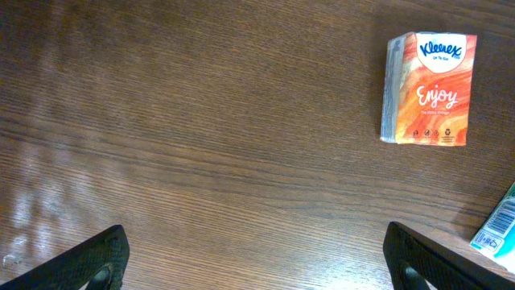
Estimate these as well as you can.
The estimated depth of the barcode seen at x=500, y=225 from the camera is 20.4 centimeters.
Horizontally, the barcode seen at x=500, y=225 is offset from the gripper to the right.
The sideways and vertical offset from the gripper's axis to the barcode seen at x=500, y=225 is 19.2 centimeters right and 7.4 centimeters down.
